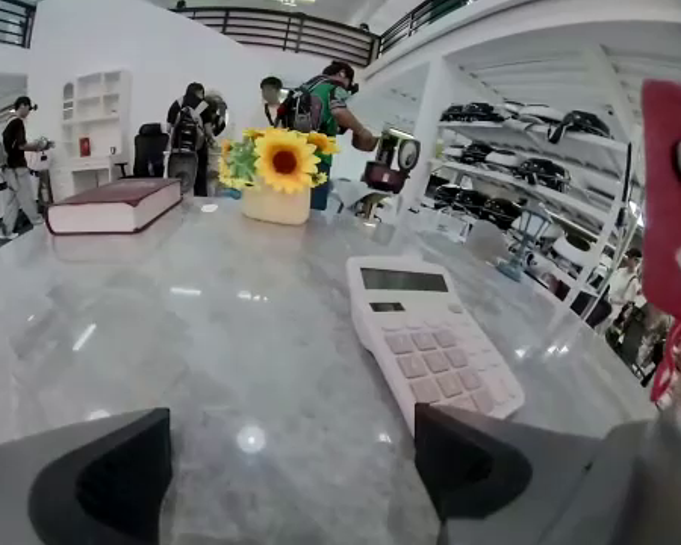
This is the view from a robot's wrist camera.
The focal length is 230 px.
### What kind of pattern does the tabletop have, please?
A grey, marble-like pattern

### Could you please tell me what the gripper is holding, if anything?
The gripper is not holding anything; its jaws are open and empty.

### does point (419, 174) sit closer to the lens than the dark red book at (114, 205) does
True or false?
false

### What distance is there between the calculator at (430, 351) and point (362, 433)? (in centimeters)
7.2 cm

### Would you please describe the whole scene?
A glossy pale table holds a thick book, a pale calculator and a pot of yellow sunflowers, with open gripper jaws in the foreground. Behind it is a bright, white-walled room where several people are standing, some wearing backpacks. Tall white shelves filled with mostly dark and white items stand on the right.

